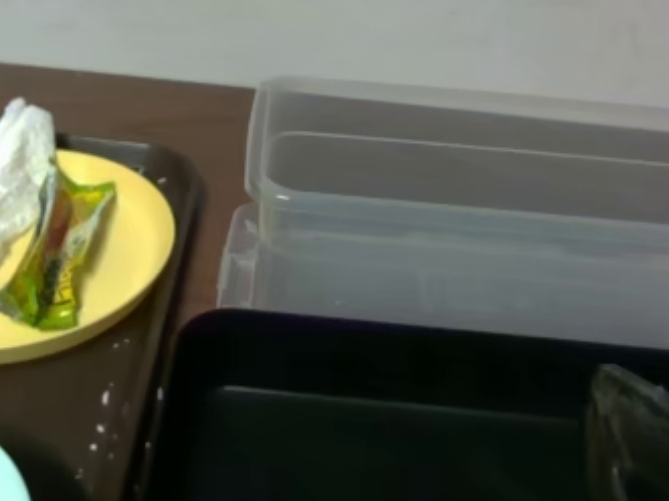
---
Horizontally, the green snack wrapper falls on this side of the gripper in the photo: left
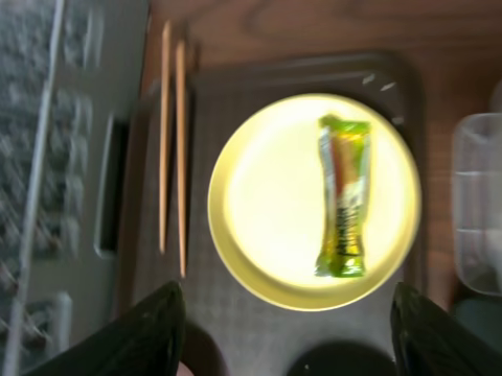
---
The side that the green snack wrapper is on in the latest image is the right.
